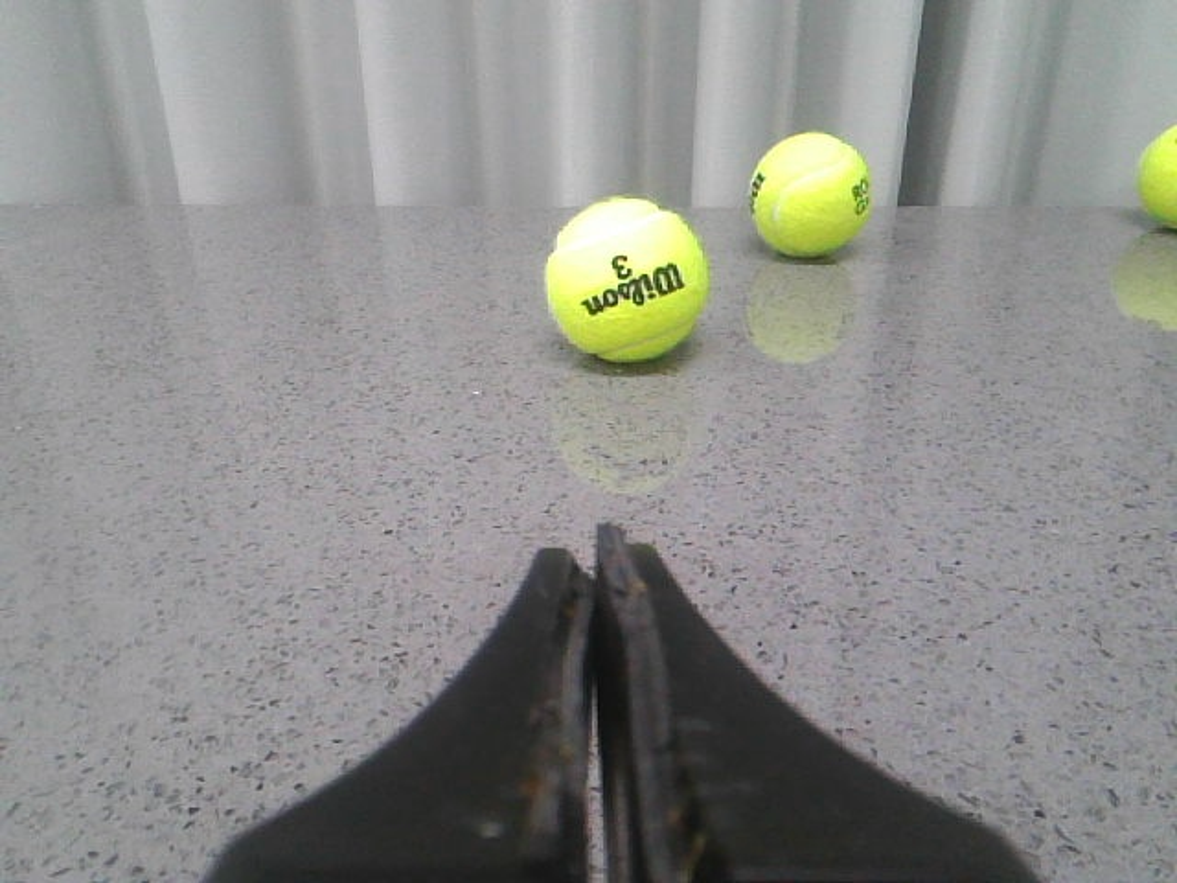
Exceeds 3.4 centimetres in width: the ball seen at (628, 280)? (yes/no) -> yes
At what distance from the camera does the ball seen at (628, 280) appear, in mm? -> 349 millimetres
